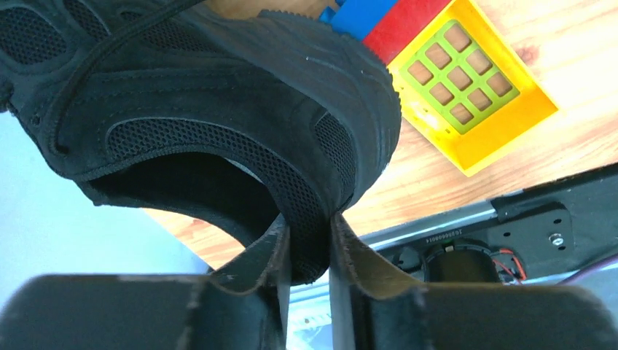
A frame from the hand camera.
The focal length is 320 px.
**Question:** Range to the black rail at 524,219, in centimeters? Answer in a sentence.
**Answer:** Seen from the camera, the black rail at 524,219 lies at a depth of 27.7 centimeters.

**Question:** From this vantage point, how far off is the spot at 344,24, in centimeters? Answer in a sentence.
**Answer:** Relative to the camera, the spot at 344,24 sits at a depth of 16.1 centimeters.

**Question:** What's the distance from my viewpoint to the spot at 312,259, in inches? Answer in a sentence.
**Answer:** From the viewpoint of this photo, the spot at 312,259 is 4.9 inches away.

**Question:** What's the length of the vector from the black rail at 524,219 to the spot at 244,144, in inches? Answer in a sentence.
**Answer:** Measured in 3D, the distance from the black rail at 524,219 to the spot at 244,144 is 10.8 inches.

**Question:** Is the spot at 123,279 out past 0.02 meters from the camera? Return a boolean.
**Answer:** True

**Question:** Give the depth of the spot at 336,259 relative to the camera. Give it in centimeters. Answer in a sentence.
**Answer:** The camera sees the spot at 336,259 at a depth of 10.3 centimeters.

